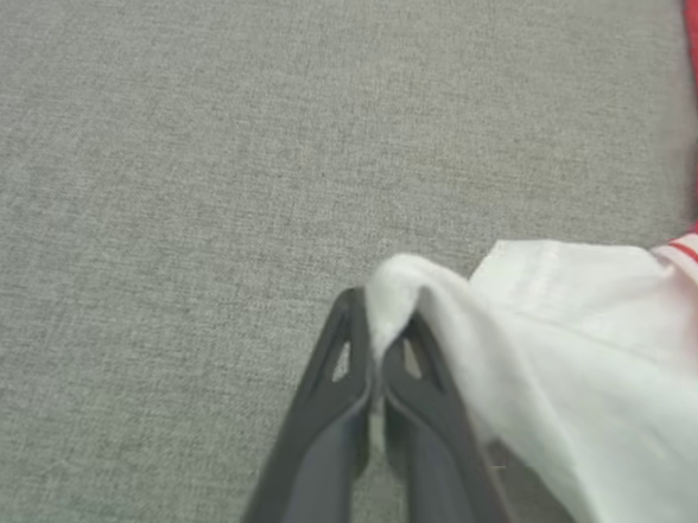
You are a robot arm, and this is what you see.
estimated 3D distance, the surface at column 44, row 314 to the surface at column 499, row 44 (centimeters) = 19.6
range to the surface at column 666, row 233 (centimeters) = 17.9
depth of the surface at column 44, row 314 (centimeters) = 14.8
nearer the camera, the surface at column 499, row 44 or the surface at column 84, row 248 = surface at column 84, row 248
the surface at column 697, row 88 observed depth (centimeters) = 23.2
